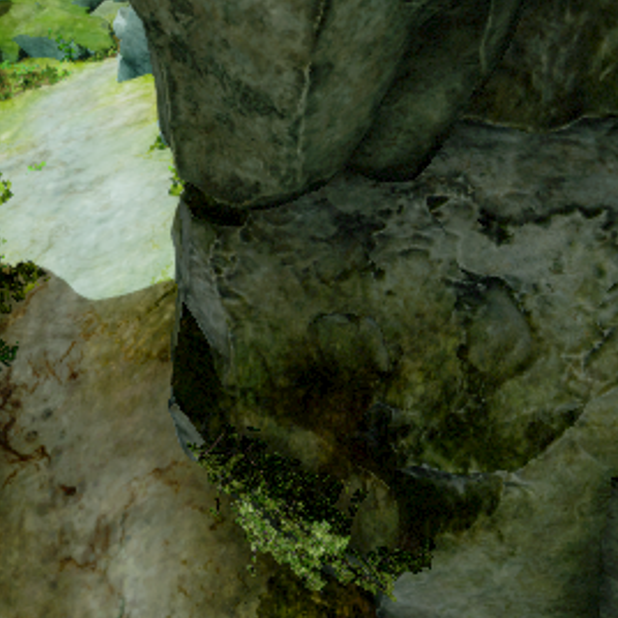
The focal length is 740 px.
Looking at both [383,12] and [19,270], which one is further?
[19,270]

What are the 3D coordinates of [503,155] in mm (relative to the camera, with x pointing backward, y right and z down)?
(-5476, 1327, -1094)

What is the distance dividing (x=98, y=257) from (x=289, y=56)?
935 centimetres

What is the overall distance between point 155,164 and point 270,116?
1062 cm

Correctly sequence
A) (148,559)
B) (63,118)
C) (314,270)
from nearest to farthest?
(314,270) → (148,559) → (63,118)

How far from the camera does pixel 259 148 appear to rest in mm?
4776

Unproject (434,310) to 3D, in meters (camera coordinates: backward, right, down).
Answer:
(-6.73, 1.04, 0.00)

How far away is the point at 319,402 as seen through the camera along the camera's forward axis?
23.3ft

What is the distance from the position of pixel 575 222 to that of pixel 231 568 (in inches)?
215

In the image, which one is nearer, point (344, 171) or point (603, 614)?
point (344, 171)

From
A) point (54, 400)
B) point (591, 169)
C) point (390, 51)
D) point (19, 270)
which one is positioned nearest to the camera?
point (390, 51)

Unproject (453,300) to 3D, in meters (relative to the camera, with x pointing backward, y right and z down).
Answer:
(-6.66, 1.19, -0.08)

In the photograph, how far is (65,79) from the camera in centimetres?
2160

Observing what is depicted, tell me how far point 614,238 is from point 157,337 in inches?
266

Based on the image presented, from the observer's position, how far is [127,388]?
1073cm

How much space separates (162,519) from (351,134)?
6308 millimetres

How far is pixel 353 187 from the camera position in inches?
240

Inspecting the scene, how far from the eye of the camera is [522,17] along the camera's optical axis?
16.1ft

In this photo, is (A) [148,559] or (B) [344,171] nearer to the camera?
(B) [344,171]

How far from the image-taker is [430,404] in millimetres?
6955

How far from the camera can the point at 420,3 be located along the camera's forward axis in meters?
4.03

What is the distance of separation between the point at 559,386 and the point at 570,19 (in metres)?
2.92

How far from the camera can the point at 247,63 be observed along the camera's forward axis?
4.08m
